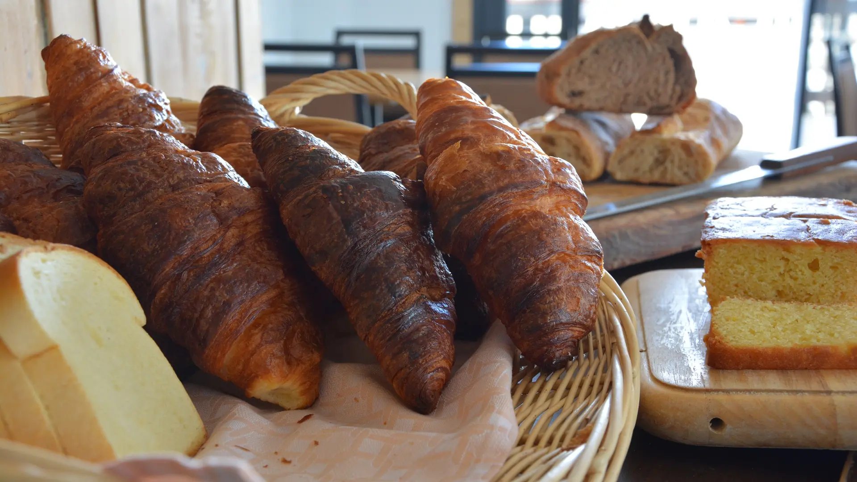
[INFO] estimated width of the croissant seen at column 509, row 220: 0.072 m
[INFO] the croissant seen at column 509, row 220 size along longest axis: 0.149 m
[INFO] distant one of the croissant seen at column 509, row 220, the woven basket handle seen at column 334, row 86: The woven basket handle
